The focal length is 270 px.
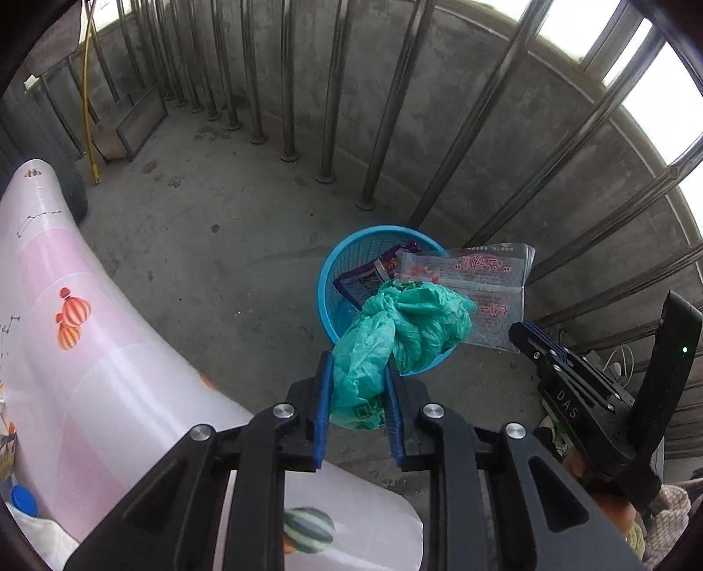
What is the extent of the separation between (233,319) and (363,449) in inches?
16.76

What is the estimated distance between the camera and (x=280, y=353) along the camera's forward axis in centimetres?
58.5

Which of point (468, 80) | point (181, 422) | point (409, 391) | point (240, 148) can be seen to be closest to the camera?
point (409, 391)

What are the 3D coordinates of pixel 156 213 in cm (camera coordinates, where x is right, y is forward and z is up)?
(-60.9, 65.2, 25.3)

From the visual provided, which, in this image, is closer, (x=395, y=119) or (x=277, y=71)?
(x=395, y=119)

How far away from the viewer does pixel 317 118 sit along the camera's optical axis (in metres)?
0.732

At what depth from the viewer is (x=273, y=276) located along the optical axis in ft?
2.106

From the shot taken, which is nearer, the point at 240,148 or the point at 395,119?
the point at 395,119

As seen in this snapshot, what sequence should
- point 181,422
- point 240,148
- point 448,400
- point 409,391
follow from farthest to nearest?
point 240,148
point 448,400
point 181,422
point 409,391

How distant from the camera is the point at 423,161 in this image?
0.661 meters

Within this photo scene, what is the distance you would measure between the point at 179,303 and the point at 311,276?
349 mm

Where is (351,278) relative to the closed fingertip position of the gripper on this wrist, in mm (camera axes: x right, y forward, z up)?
(0, 294, 61)

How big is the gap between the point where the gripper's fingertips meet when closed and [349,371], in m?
0.030

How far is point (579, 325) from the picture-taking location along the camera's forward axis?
26.00 inches

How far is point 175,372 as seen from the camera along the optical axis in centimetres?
13.8

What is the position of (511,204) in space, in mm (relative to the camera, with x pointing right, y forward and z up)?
(315, 443, 178)

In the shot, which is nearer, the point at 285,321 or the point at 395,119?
the point at 395,119

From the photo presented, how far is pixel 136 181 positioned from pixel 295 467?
108.7 centimetres

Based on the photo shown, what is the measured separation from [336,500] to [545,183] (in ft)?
1.735

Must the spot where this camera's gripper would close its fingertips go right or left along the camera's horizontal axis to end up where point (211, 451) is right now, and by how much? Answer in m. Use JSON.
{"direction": "left", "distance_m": 0.038}

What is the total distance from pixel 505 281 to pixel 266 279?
554 millimetres

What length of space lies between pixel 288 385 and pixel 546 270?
2.089ft

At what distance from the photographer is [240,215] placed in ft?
2.253

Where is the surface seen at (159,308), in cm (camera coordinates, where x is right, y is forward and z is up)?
(-49.5, 56.6, -3.6)

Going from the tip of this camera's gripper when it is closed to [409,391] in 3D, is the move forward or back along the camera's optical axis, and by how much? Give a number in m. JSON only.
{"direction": "back", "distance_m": 0.044}

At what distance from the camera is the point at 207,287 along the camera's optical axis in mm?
607

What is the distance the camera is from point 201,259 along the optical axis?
2.060ft
